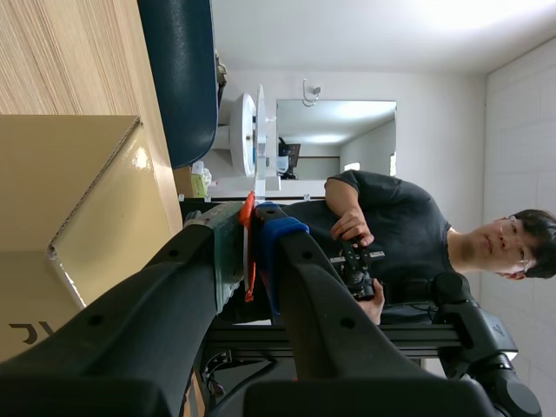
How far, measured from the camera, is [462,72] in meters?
2.50

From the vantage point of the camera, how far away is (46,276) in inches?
4.41

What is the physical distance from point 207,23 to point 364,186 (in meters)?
0.64

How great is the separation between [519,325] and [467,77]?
1770 millimetres

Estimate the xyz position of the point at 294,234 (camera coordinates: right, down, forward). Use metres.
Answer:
(0.004, 0.009, 0.104)

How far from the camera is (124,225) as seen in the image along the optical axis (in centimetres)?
15.9

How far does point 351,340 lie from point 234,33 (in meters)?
2.25

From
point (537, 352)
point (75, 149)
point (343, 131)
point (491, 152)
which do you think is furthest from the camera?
point (343, 131)

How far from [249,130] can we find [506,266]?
1866 mm

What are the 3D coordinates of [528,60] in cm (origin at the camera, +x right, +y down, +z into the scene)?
(156.0, -92.8, 213.2)

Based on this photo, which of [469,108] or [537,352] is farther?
[469,108]

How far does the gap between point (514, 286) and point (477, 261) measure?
162.9 centimetres

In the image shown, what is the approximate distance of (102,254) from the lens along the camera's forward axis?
0.14 meters

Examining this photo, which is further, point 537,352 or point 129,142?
point 537,352

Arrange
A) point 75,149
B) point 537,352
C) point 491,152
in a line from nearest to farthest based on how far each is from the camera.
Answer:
point 75,149
point 537,352
point 491,152

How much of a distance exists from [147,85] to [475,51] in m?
2.38

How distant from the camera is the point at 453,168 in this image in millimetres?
2541

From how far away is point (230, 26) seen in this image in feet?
6.39

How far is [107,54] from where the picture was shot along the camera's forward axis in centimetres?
34.6

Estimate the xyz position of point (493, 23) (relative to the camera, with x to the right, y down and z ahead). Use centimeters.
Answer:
(115.3, -99.9, 183.6)

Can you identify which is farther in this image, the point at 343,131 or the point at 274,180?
the point at 343,131

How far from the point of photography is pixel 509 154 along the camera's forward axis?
2.27m

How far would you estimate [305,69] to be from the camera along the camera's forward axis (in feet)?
8.16
